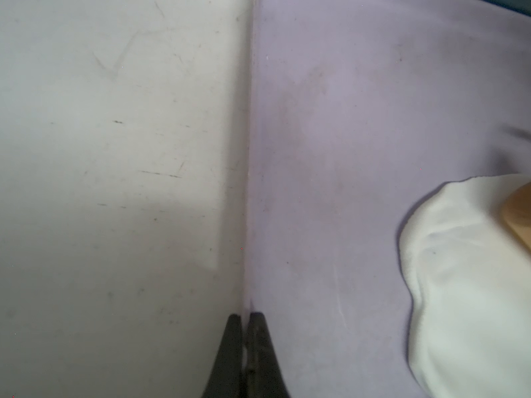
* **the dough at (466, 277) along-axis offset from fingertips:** 2.4 centimetres
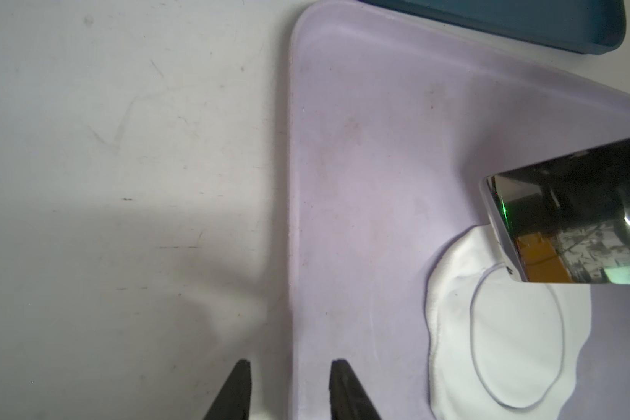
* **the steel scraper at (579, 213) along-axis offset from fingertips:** 5.0 centimetres
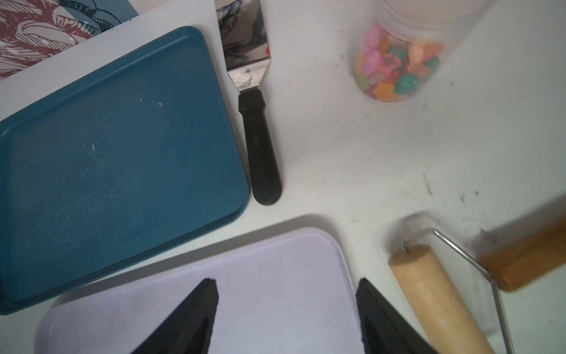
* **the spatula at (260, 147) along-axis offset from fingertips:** 15.1 centimetres
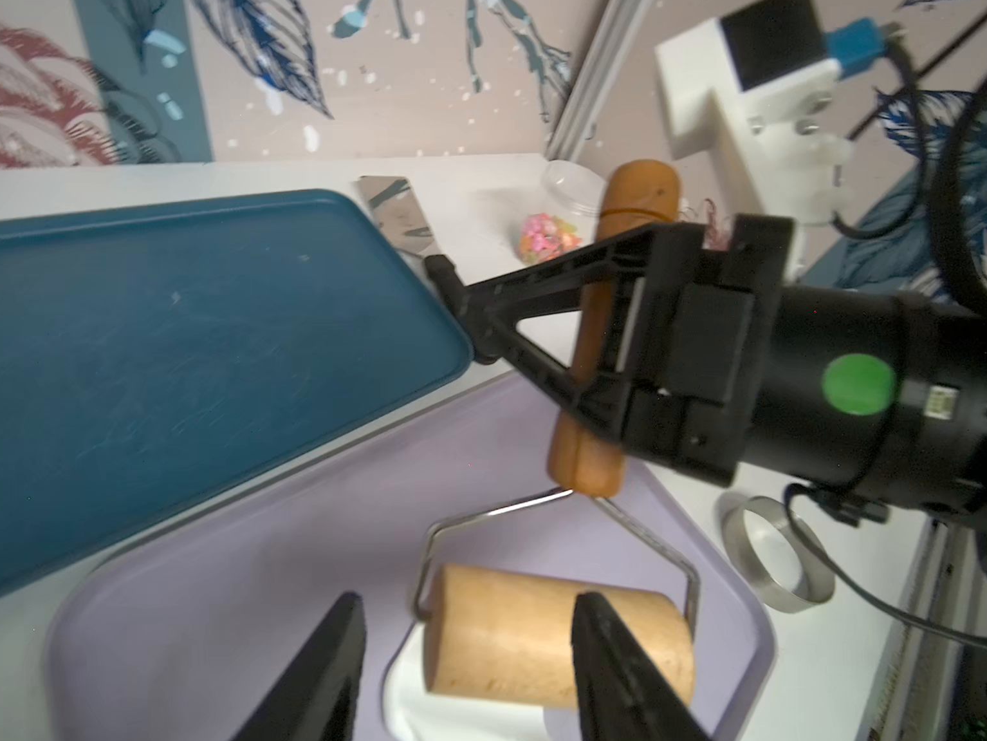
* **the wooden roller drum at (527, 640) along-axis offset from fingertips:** 2.6 centimetres
